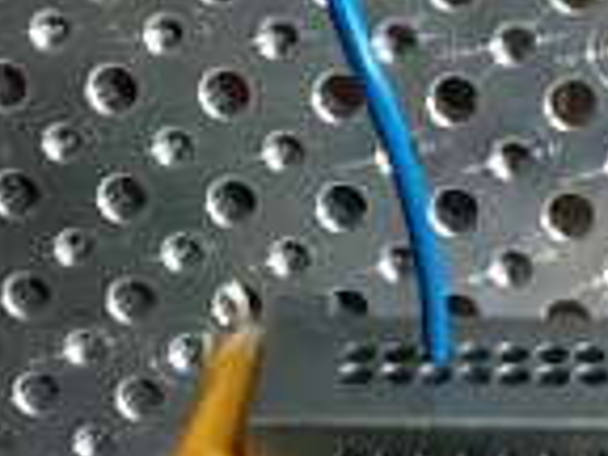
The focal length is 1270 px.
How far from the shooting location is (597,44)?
0.676ft

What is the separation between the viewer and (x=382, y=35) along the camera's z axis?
0.215 metres

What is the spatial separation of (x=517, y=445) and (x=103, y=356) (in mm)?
150

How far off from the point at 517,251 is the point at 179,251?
0.062 meters

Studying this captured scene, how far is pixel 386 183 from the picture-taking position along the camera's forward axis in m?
0.222

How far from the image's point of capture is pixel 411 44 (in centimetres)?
21.7

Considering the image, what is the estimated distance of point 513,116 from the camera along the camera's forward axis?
0.699 ft

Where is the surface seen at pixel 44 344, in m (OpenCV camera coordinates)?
(-0.048, 0.022, 0.248)

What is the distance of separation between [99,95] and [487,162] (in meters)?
0.070

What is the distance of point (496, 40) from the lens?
210 millimetres

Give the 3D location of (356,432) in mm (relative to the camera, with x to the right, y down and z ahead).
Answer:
(5, 18, 113)

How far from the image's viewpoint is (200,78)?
22.3 cm

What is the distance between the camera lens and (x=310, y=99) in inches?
8.67

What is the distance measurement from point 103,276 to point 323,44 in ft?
0.201

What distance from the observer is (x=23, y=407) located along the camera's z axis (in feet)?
0.834

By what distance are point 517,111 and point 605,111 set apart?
0.015 metres

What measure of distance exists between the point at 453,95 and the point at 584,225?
1.29 inches

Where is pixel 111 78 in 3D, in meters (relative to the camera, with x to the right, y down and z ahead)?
(-0.034, -0.027, 0.232)
